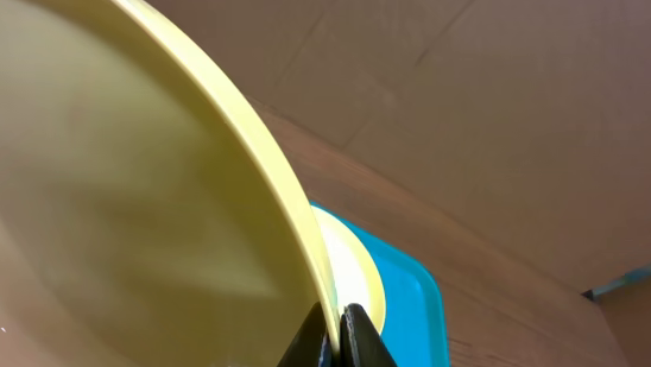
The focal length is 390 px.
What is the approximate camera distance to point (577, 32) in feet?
1.612

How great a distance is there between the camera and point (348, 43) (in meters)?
0.524

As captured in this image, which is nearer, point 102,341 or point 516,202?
point 102,341

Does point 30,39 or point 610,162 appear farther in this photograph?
point 610,162

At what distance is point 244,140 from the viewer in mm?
77

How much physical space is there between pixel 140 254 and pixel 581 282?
94.1cm

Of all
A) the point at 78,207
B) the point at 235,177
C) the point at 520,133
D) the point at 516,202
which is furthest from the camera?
the point at 516,202

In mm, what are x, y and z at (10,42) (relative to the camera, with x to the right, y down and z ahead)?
(-78, -35, 97)

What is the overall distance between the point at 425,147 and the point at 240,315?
55.6cm

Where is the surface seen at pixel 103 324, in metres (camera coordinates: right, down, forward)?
(-0.071, 0.045, 0.125)

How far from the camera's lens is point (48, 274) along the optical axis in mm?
125

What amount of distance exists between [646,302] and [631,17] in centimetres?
62.5

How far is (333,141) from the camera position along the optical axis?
0.625 meters

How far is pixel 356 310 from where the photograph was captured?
85 mm

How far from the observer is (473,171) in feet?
2.111

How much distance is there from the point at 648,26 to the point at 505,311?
0.449 metres

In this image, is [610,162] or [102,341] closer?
[102,341]

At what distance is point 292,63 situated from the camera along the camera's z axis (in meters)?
0.547

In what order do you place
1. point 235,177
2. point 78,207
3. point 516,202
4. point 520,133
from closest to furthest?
point 235,177, point 78,207, point 520,133, point 516,202

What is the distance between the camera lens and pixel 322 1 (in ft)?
1.615

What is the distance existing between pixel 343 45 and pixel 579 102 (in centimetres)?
35.5

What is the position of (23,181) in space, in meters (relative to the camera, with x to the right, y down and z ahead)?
(-0.089, -0.001, 0.115)

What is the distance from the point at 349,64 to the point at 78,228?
476 millimetres
